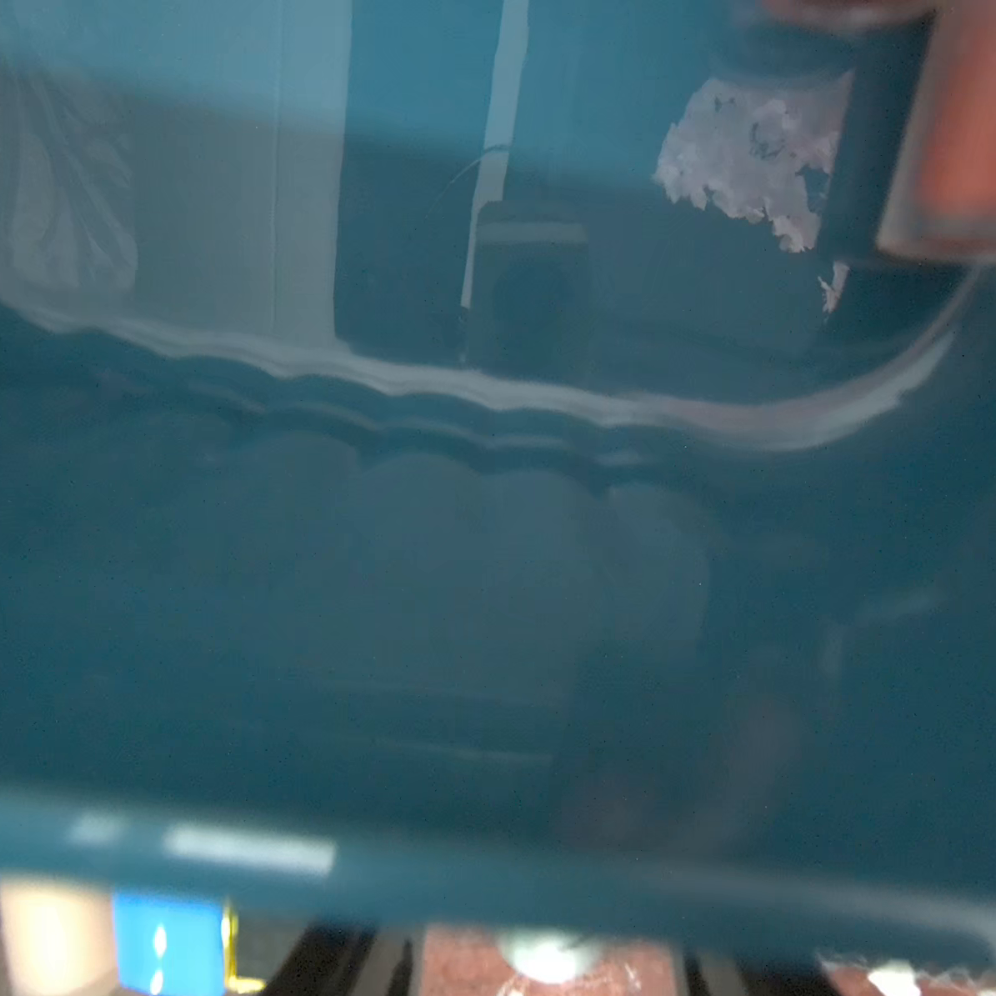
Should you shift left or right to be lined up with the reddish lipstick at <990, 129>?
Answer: right
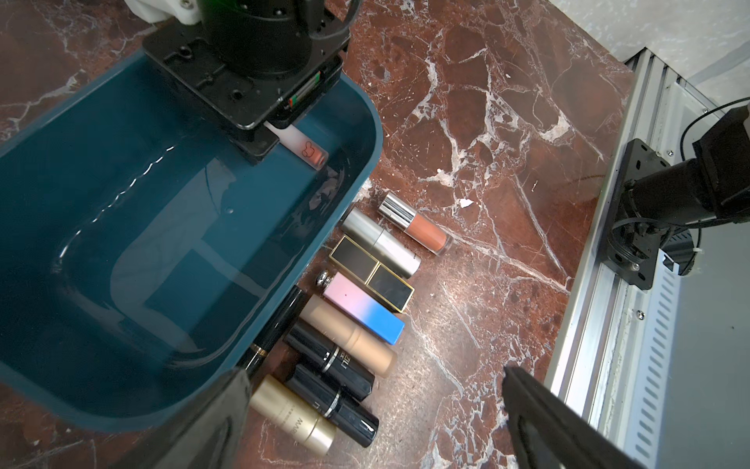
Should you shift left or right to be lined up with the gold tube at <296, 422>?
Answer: left
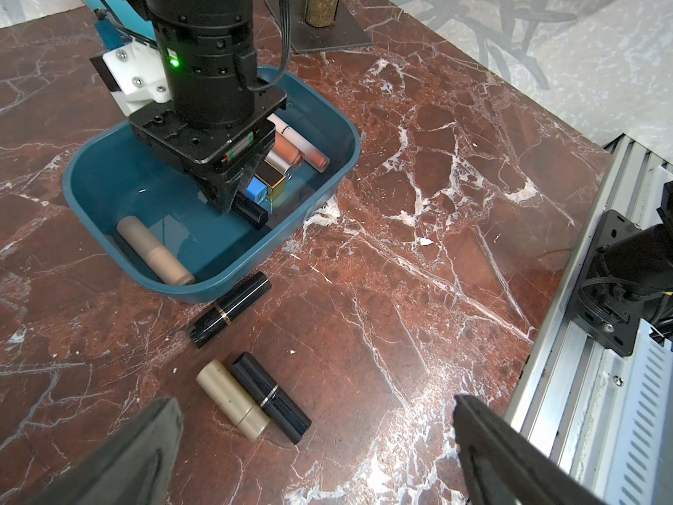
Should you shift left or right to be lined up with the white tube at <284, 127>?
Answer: left
